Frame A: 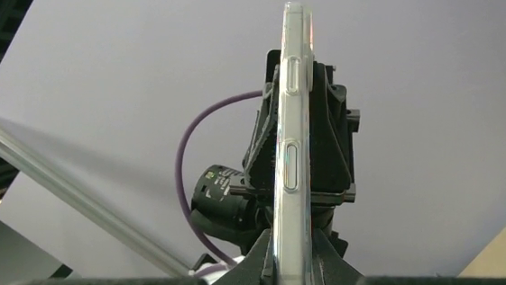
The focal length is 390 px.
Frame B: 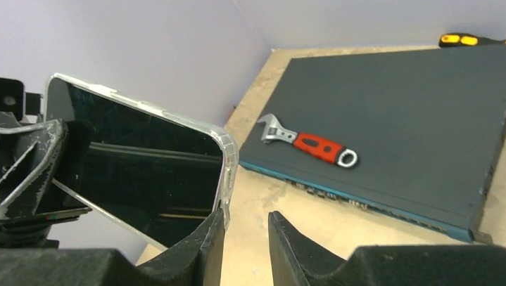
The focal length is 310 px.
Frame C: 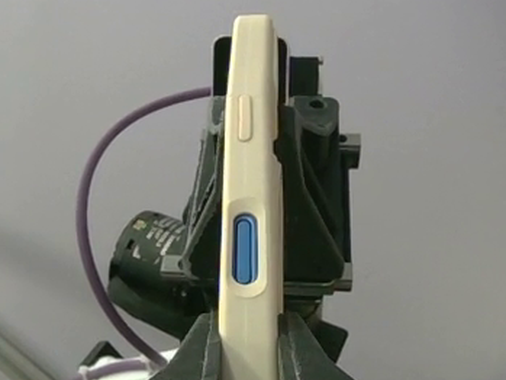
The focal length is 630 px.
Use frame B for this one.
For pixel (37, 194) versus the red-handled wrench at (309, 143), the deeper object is the red-handled wrench at (309, 143).
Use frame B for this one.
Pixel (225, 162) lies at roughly 145 millimetres from the camera.
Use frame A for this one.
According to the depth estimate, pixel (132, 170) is 799 millimetres from the camera.
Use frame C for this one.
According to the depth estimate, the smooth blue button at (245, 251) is 126 millimetres from the camera.
